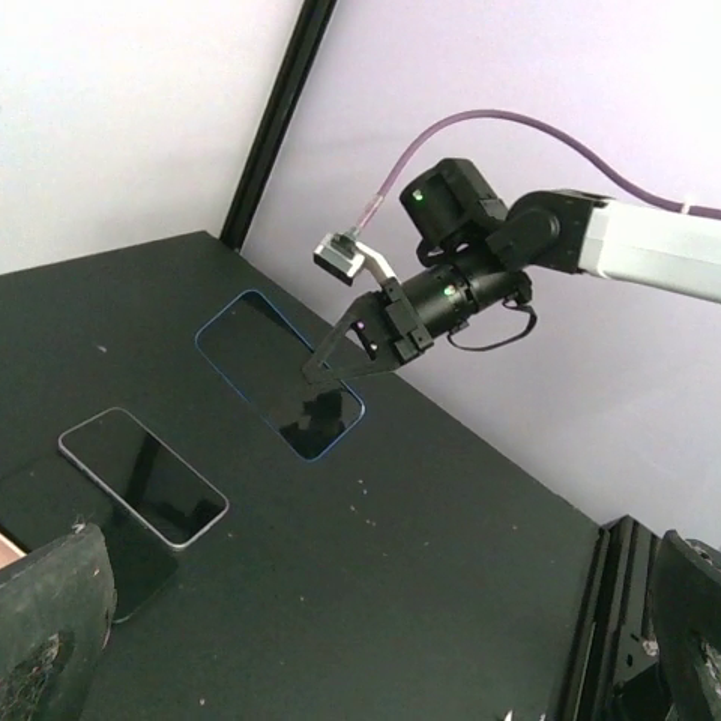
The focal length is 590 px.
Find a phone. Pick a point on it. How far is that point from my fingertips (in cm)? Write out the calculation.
Where the fingertips would meet: pixel (383, 568), depth ≈ 9.6 cm
Phone: pixel (111, 446), depth ≈ 52.2 cm
Ahead = object depth − fingertip depth = 52.2 − 9.6 = 42.6 cm
Right of the fingertips ≈ -23.8 cm
Down from the fingertips ≈ 4.0 cm
Straight-line distance = √(ahead² + right² + down²) = √(42.6² + (-23.8)² + 4.0²) = 49.0 cm
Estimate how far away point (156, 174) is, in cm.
73.1
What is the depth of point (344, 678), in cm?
46.6
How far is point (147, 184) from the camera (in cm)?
72.8
